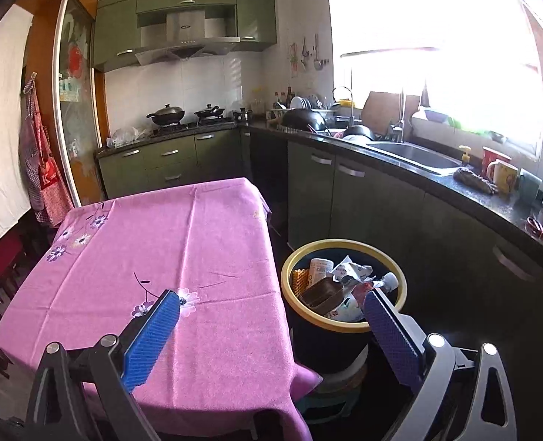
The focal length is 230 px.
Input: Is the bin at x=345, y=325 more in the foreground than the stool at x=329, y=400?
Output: Yes.
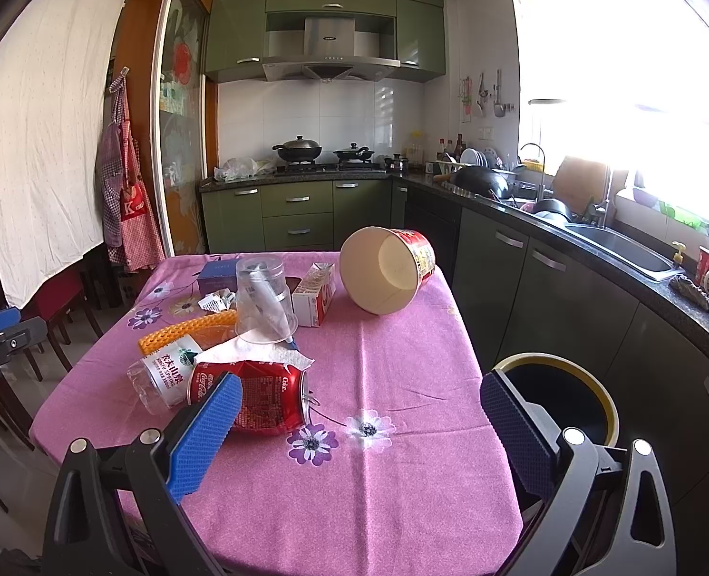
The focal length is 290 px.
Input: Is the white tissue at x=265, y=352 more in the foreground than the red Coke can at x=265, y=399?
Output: No.
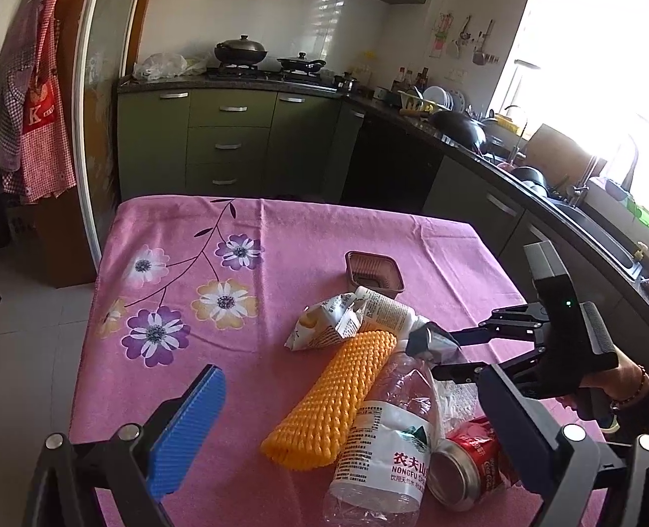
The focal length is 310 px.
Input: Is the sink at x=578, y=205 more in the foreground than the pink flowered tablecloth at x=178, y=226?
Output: No.
